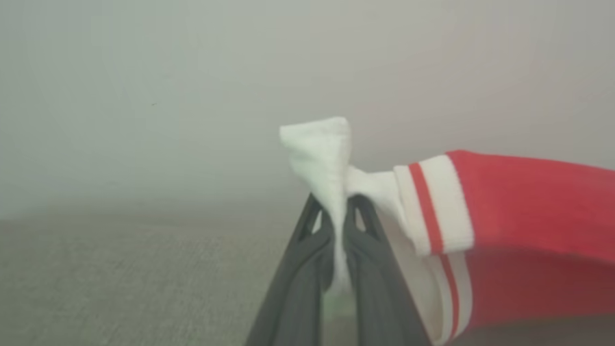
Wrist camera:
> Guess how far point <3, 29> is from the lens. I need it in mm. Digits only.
360
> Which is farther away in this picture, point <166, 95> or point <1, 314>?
point <166, 95>
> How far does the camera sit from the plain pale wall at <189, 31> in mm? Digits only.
344
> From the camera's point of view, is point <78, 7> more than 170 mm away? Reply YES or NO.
YES
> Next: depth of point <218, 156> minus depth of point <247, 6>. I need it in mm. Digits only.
89
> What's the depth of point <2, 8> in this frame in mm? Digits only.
348
